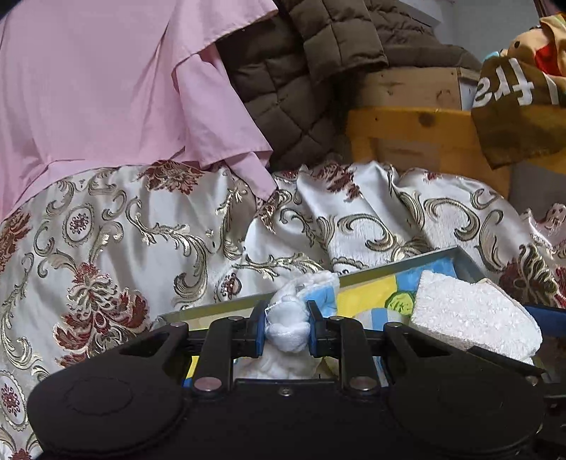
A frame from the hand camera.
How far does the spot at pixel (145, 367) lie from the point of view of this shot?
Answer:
6.1 cm
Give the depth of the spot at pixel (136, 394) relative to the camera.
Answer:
4.9 cm
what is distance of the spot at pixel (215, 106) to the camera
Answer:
42.4 cm
